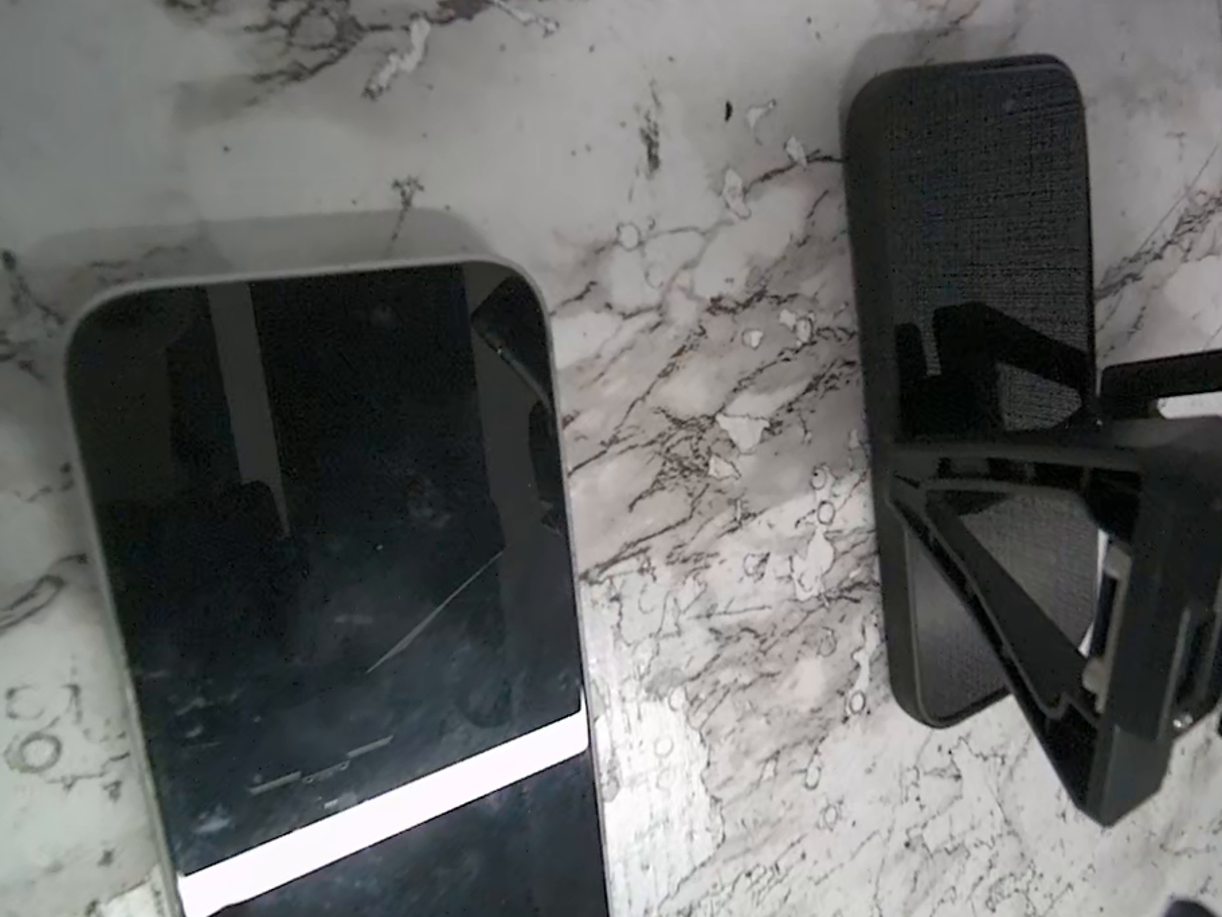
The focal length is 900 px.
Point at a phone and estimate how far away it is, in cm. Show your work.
Position in the image: (309, 426)
Endpoints: (147, 758), (584, 707)
Apparent size = sqrt((584 - 147)^2 + (758 - 707)^2) = 440 px
Real size ≈ 7.0 cm
Distance = focal length * real size / apparent size = 900 * 7.0 / 440 = 14.3 cm
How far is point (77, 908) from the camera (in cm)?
13.6
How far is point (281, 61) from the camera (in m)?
0.139
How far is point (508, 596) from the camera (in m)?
0.159
